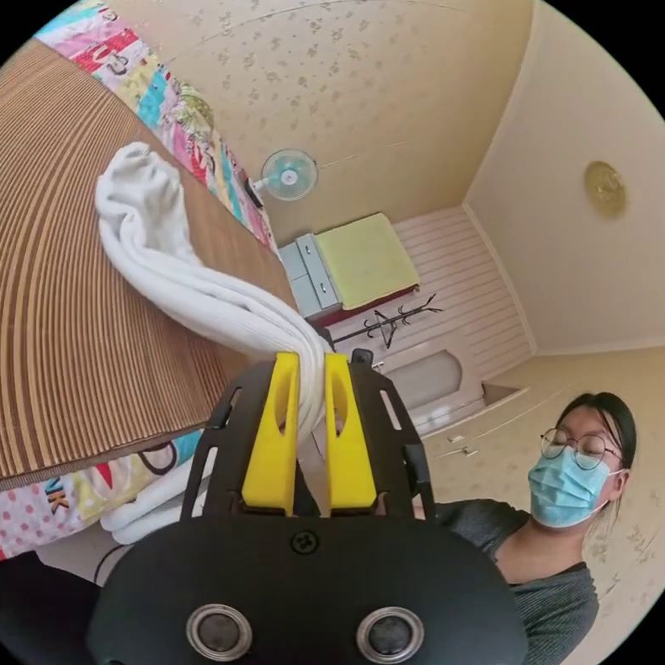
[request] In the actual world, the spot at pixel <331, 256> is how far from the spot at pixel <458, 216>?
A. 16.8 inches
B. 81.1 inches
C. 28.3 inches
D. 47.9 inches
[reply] B.
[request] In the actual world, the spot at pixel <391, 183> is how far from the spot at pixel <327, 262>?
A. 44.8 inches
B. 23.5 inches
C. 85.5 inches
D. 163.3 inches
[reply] A.
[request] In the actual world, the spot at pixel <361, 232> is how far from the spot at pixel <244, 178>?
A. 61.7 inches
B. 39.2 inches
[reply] A.
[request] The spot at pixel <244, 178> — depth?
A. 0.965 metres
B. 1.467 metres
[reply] B.
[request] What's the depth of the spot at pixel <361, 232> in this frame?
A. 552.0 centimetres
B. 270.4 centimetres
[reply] B.
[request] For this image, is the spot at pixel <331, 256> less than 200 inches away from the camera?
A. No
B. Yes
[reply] B.
